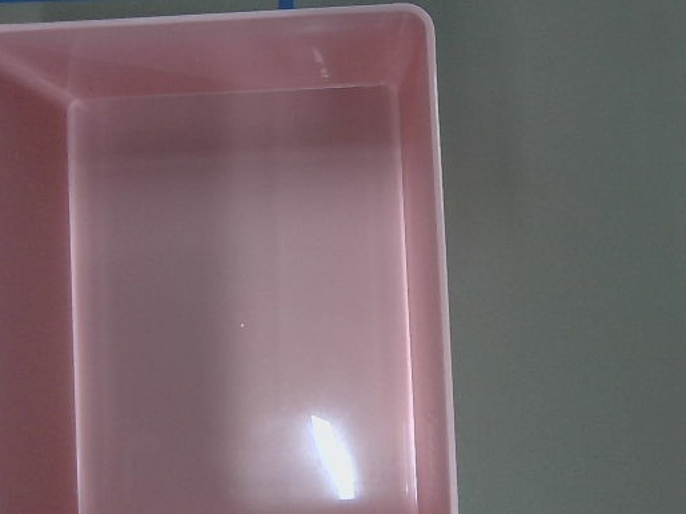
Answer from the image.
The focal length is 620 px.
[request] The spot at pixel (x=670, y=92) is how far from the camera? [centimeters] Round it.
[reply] Maybe 41 cm.
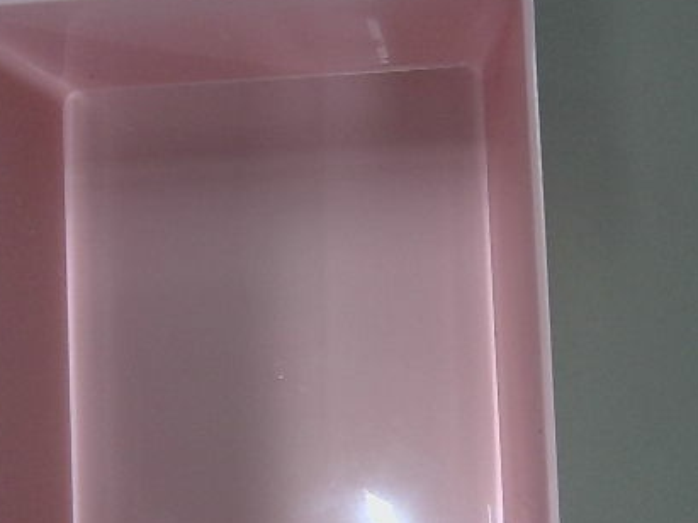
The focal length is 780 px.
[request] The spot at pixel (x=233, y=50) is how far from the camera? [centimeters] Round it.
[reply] Maybe 38 cm.
